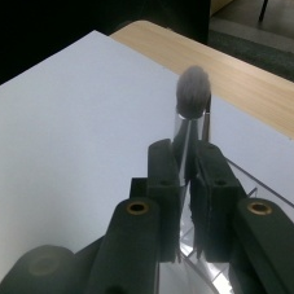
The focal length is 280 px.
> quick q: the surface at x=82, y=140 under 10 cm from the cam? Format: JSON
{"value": false}
